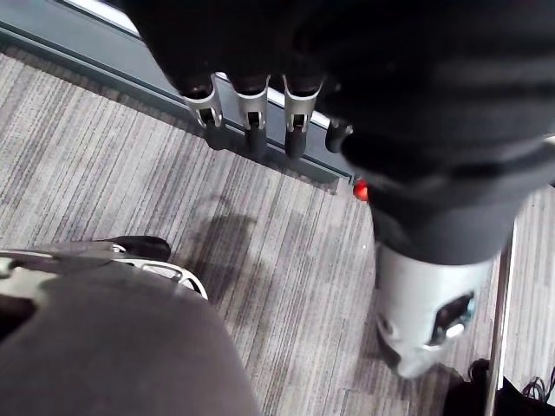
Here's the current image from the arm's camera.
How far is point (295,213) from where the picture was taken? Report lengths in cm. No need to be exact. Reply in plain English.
Point (295,213) is at a depth of 61 cm.
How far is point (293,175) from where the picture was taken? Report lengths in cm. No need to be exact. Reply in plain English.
Point (293,175) is at a depth of 62 cm.
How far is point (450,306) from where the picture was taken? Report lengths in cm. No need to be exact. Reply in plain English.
Point (450,306) is at a depth of 9 cm.
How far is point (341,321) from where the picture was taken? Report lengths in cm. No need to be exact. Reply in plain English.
Point (341,321) is at a depth of 62 cm.
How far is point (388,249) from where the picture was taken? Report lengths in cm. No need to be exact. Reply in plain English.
Point (388,249) is at a depth of 8 cm.
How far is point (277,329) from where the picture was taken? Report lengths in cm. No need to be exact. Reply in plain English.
Point (277,329) is at a depth of 57 cm.
